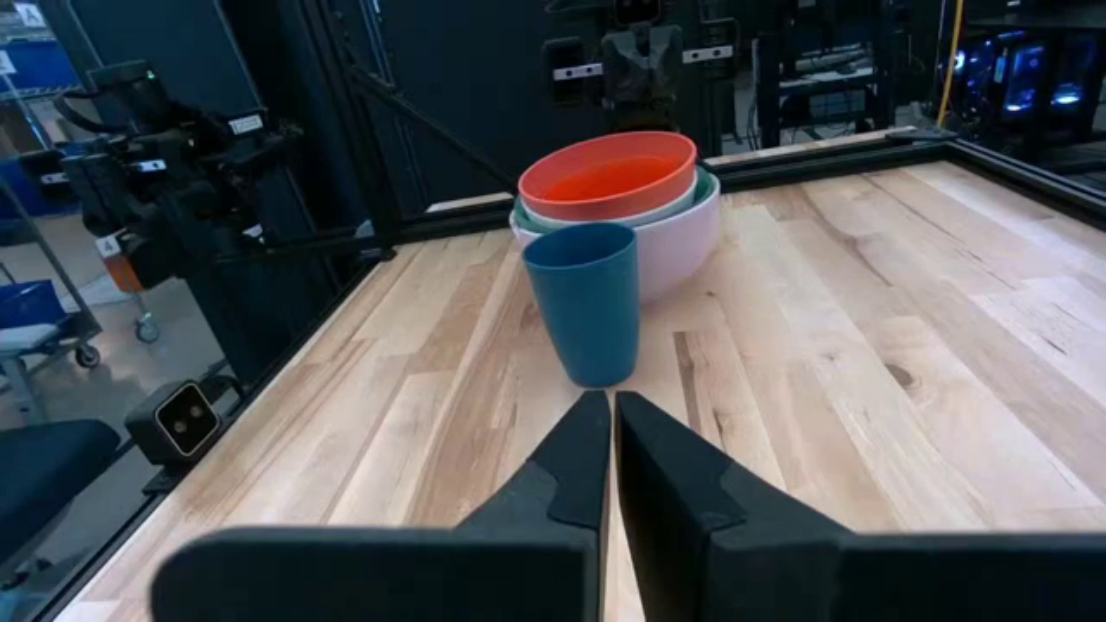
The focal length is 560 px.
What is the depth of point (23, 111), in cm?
282.9
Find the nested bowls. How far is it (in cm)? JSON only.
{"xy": [673, 242], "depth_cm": 43.0}
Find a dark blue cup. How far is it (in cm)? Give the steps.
Location: (581, 303)
Opposite edges: (539, 308), (639, 303)
Apparent span = sqrt((639 - 539)^2 + (308 - 303)^2) = 100 px
Actual span ≈ 6.8 cm
Depth = focal length * actual span / apparent span = 560 * 6.8 / 100 = 38.1 cm
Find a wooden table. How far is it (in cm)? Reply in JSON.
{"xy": [866, 346], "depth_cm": 38.8}
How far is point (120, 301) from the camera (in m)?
3.550
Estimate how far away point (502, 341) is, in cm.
49.5
